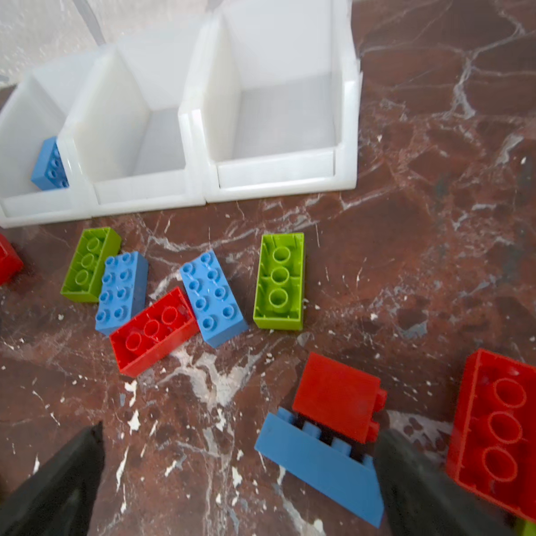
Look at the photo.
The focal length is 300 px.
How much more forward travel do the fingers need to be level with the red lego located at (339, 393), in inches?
2.2 in.
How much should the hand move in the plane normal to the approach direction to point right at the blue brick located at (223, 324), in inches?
0.2 in left, 1.6 in down.
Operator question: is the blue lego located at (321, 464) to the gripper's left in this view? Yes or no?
No.
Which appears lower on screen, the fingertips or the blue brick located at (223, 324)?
The fingertips.
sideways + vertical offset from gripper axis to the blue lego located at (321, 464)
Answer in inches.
1.8 in right, 2.4 in down.
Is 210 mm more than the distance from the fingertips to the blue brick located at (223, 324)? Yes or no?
Yes.
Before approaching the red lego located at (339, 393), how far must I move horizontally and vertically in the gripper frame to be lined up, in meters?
0.058 m right, 0.041 m down.
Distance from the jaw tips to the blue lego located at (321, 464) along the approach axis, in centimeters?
3.2 cm.
